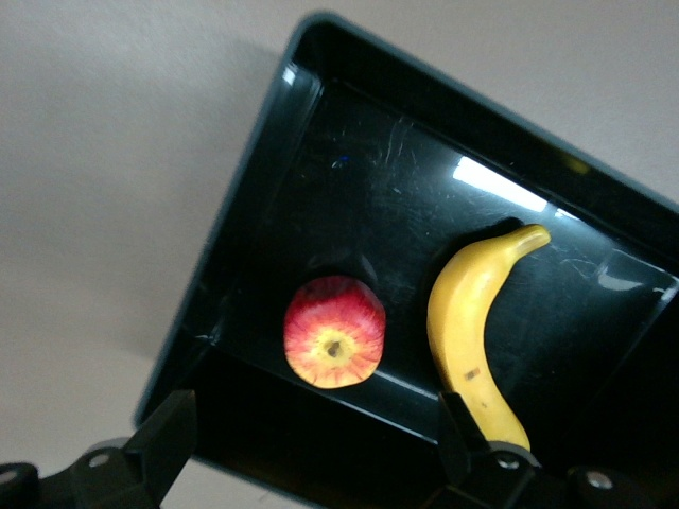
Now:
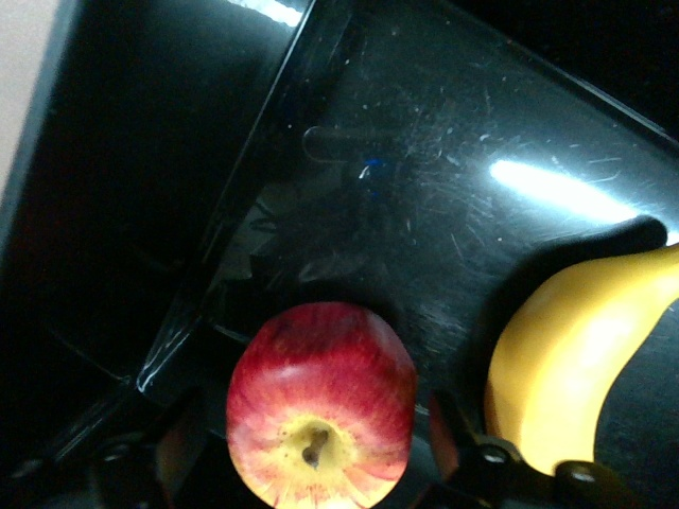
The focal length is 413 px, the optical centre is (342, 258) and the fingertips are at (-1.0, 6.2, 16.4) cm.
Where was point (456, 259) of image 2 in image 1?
[404, 246]
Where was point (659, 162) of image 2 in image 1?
[509, 186]
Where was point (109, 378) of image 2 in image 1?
[195, 338]
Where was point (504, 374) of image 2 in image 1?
[433, 309]
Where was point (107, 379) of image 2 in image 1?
[194, 338]
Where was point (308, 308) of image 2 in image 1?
[320, 279]
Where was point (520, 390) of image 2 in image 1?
[441, 316]
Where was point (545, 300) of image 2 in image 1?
[452, 265]
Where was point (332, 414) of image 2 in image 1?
[342, 327]
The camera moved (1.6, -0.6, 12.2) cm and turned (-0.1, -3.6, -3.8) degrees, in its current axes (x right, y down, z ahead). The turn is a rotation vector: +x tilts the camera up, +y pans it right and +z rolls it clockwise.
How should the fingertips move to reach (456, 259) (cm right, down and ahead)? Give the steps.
Match in image 1: (404, 246)
Lens distortion: small
Without the rotation = (404, 246) rotated by (0.1, 3.6, 3.8) degrees = (432, 250)
Parallax in x = 432 - 456 = -24 px
Pixels from centre = 432 - 342 = 90 px
Depth = (focal length · move right - pixels from centre · move ahead) / parallax = (413 · 1.6 - 90 · 12.2) / (-24) = (660.8 - 1098) / (-24) = -437.2 / (-24) = 18.2 cm
Right of the camera = (x - centre x) · depth / focal length = (456 - 342) · 18.2 / 413 = 5.0 cm
Down from the camera = (y - centre y) · depth / focal length = (259 - 258) · 18.2 / 413 = 0.0 cm
From the fingertips = (right, down, depth) - fingertips = (5.0, 0.0, 18.2) - (-1.0, 6.2, 16.4) = (6.0, -6.2, 1.8) cm
Between the fingers? no
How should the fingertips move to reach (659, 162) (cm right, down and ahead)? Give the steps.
Match in image 1: (509, 186)
Lens distortion: small
Without the rotation = (509, 186) rotated by (0.1, 3.6, 3.8) degrees = (545, 196)
Parallax in x = 545 - 659 = -114 px
Pixels from centre = 545 - 342 = 203 px
Depth = (focal length · move right - pixels from centre · move ahead) / parallax = (413 · 1.6 - 203 · 12.2) / (-114) = (660.8 - 2476.6) / (-114) = -1815.8 / (-114) = 15.9 cm
Right of the camera = (x - centre x) · depth / focal length = (659 - 342) · 15.9 / 413 = 12.2 cm
Down from the camera = (y - centre y) · depth / focal length = (162 - 258) · 15.9 / 413 = -3.7 cm
From the fingertips = (right, down, depth) - fingertips = (12.2, -3.7, 15.9) - (-1.0, 6.2, 16.4) = (13.2, -9.9, -0.5) cm
Between the fingers? no
